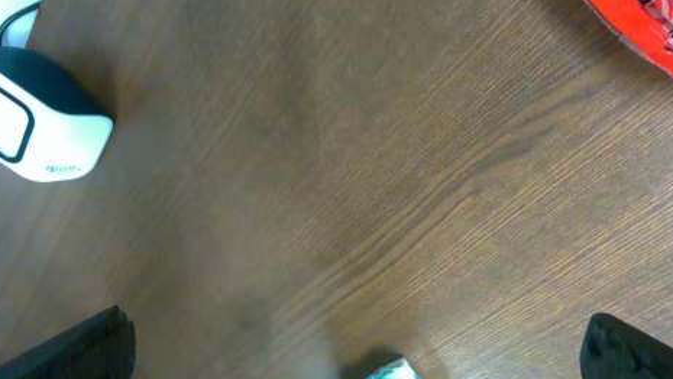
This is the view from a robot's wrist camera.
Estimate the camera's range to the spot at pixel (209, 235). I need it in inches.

Measured from the camera, the spot at pixel (209, 235) is 17.5 inches away.

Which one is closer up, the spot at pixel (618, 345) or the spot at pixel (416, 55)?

From the camera's viewpoint, the closer of the spot at pixel (618, 345) and the spot at pixel (416, 55) is the spot at pixel (618, 345).

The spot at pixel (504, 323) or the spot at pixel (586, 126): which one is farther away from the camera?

Comparing the spot at pixel (586, 126) and the spot at pixel (504, 323), the more distant object is the spot at pixel (504, 323).

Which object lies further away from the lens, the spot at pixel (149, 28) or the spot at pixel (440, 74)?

Seen from the camera, of the spot at pixel (149, 28) and the spot at pixel (440, 74) the further one is the spot at pixel (149, 28).

